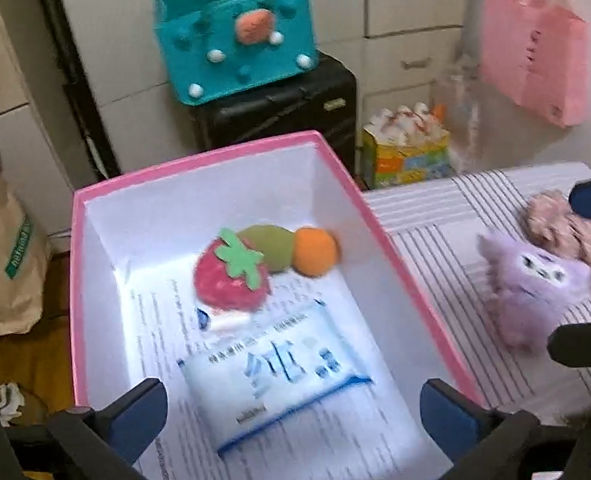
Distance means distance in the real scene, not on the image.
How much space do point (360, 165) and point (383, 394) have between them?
1.189 meters

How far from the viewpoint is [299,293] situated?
0.382 metres

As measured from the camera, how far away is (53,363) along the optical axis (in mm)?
1046

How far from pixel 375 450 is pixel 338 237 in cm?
17.3

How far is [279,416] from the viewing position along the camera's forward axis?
29.2 centimetres

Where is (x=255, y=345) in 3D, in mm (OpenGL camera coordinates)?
(-30, -79, -331)

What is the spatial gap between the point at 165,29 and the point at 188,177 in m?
0.502

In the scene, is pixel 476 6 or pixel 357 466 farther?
pixel 476 6

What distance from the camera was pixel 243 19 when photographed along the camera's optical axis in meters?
0.732

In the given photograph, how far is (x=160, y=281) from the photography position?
394 mm

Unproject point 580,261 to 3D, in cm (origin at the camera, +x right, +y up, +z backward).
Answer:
(26.7, -1.4, -35.9)

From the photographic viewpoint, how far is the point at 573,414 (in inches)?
11.44

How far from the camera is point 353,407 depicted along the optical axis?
0.310 m

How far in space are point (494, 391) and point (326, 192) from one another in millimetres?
211

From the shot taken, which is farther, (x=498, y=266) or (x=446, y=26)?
(x=446, y=26)

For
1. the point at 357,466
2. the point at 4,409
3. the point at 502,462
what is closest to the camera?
the point at 502,462

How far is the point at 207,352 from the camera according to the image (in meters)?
0.330

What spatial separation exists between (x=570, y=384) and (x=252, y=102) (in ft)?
2.454

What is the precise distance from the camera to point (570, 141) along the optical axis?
92.8cm

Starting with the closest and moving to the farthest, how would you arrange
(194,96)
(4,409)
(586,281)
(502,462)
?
1. (502,462)
2. (586,281)
3. (194,96)
4. (4,409)

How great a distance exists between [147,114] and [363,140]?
66.1 centimetres

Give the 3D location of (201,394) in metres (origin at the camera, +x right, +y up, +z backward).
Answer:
(-0.068, -0.112, -0.308)
